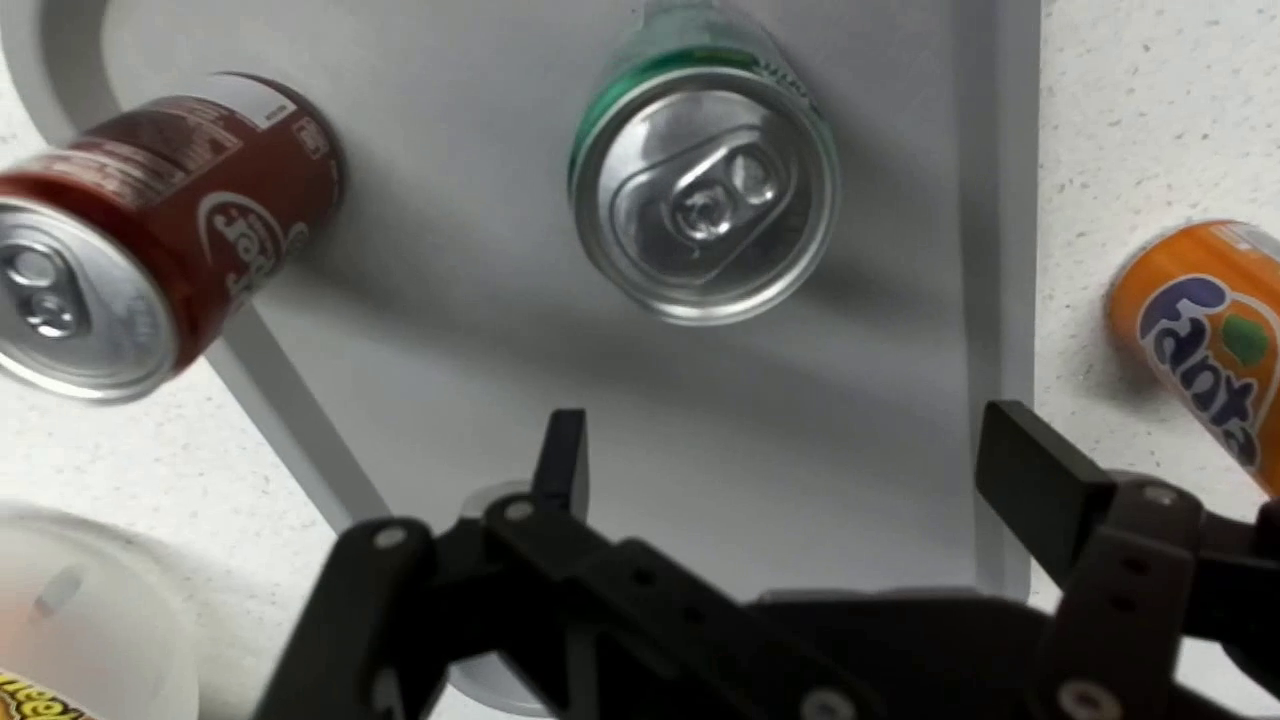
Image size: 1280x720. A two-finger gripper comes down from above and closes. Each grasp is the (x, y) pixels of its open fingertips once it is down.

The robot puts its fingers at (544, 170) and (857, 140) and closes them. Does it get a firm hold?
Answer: Yes

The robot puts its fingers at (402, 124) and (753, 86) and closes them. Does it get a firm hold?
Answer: No

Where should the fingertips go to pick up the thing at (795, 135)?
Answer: [[538, 174], [865, 134]]

